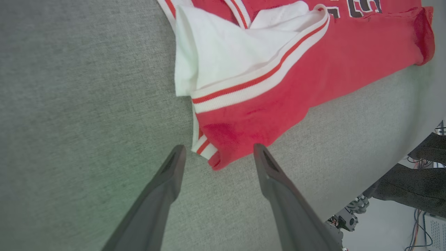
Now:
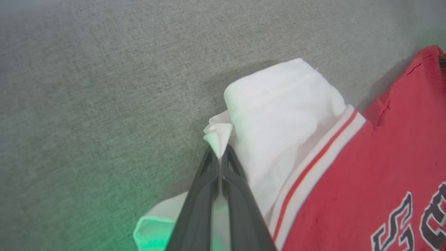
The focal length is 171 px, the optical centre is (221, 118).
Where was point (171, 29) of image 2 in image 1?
out of view
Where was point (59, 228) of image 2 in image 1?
out of view
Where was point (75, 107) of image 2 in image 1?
out of view
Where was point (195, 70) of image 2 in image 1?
out of view
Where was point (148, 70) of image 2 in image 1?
out of view
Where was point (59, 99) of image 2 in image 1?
out of view
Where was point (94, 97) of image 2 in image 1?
out of view
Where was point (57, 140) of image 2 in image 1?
out of view
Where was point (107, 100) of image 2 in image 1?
out of view
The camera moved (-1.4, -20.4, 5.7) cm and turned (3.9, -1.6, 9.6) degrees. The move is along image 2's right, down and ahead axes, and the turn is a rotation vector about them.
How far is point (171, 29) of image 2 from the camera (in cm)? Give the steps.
In image 1: out of view, so can't triangulate
Depth by eye ≈ 13.2 cm
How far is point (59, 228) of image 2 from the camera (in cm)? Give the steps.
In image 1: out of view, so can't triangulate
Depth by eye ≈ 8.6 cm
